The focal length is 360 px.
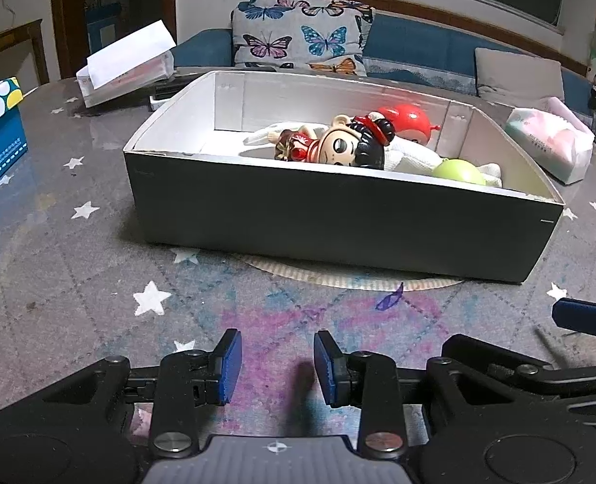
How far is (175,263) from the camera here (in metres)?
0.225

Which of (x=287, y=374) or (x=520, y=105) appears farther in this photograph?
(x=520, y=105)

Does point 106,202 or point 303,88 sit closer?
point 106,202

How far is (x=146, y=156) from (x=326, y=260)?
0.127m

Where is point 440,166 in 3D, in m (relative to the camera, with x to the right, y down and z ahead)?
(0.108, -0.057, 0.255)

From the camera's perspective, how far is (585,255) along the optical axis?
272 millimetres

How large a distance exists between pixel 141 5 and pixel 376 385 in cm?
392.8

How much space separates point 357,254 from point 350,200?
41mm

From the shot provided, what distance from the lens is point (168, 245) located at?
237mm

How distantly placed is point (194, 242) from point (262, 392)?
110mm

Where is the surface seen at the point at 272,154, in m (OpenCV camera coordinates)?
(-0.023, -0.082, 0.329)

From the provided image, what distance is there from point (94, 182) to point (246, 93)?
17.4 cm

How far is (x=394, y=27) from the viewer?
1629mm

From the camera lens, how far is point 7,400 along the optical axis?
5.32 inches

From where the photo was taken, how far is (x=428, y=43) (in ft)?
5.499

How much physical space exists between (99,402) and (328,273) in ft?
0.580

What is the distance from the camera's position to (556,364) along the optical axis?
0.183 metres

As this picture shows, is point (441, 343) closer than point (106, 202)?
Yes

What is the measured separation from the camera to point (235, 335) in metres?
0.133

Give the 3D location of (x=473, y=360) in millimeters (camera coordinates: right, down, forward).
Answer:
(66, 44, 118)

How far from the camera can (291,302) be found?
0.210 meters

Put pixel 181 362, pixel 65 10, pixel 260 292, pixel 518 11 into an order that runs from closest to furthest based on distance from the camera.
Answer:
pixel 181 362 < pixel 260 292 < pixel 65 10 < pixel 518 11

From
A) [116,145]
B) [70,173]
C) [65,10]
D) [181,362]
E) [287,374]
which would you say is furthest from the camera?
[65,10]
